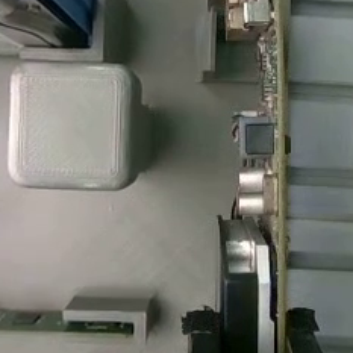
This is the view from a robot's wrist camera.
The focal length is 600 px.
<question>the grey tray seen at [190, 234] or the plain grey block seen at [75, 126] nearer to camera</question>
<answer>plain grey block</answer>
<question>Find the distance between the plain grey block seen at [75, 126] and the grey tray seen at [190, 234]. Answer in inches. Digits only.</question>
<answer>5.9</answer>
<question>Quick check: width of the plain grey block seen at [75, 126], in inches? Digits only.</question>
<answer>1.1</answer>
